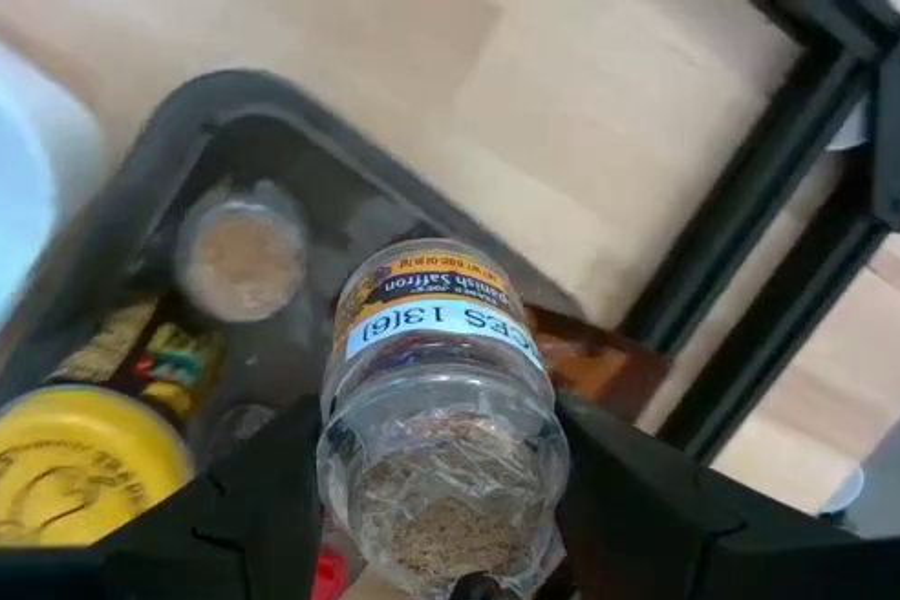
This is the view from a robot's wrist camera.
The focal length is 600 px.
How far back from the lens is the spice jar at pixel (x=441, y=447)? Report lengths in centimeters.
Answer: 7.9 centimeters
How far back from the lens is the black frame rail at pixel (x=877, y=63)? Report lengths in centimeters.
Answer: 23.1 centimeters
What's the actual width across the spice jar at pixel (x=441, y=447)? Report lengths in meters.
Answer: 0.035 meters
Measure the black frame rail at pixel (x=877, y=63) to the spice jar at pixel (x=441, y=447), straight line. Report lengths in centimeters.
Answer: 26.7 centimeters
